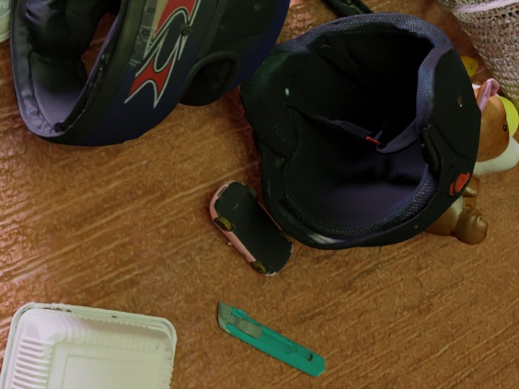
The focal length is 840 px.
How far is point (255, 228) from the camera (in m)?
0.916
